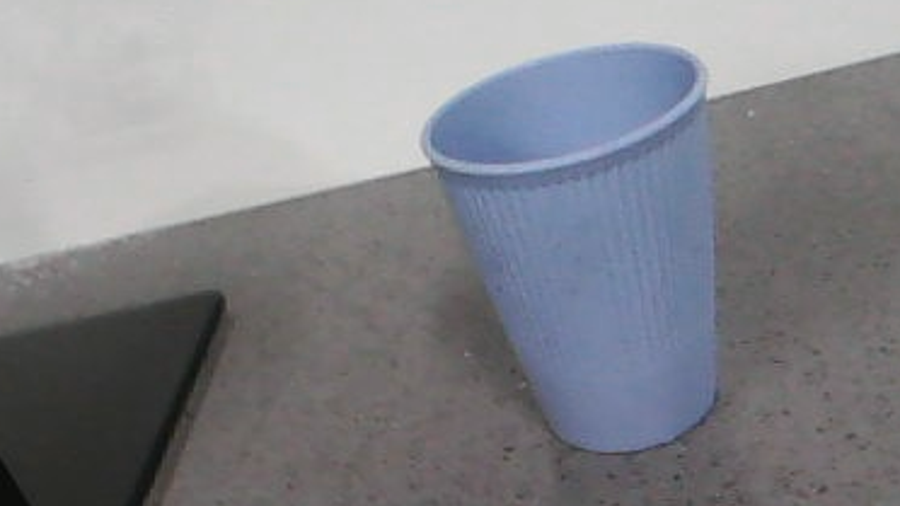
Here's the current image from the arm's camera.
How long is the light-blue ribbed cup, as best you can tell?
about 12.2 centimetres
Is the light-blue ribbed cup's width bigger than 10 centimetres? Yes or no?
no
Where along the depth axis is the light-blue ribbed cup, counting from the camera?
about 29.5 centimetres
